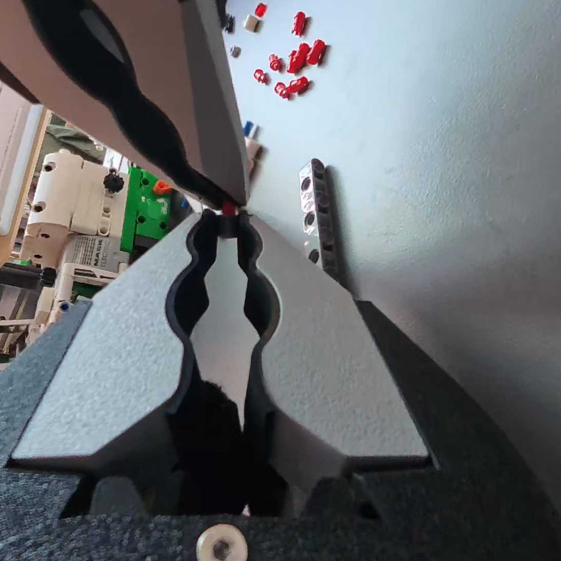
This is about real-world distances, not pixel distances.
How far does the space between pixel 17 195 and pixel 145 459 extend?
0.536 m

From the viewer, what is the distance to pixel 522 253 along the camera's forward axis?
0.101 metres

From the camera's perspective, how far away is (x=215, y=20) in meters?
0.098

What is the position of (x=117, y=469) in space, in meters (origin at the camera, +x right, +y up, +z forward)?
(-0.026, -0.029, 0.062)

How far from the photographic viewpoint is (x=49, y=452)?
61 millimetres

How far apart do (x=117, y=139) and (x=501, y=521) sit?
0.122m

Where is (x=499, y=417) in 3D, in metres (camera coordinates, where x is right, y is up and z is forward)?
(0.046, -0.029, 0.099)

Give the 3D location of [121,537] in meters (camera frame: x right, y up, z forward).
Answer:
(-0.020, -0.031, 0.050)

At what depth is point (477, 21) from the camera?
123mm

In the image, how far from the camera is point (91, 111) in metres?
0.112

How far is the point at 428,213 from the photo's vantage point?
124mm

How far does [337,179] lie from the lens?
0.160 metres

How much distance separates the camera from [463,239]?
11.3 cm

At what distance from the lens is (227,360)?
200 millimetres
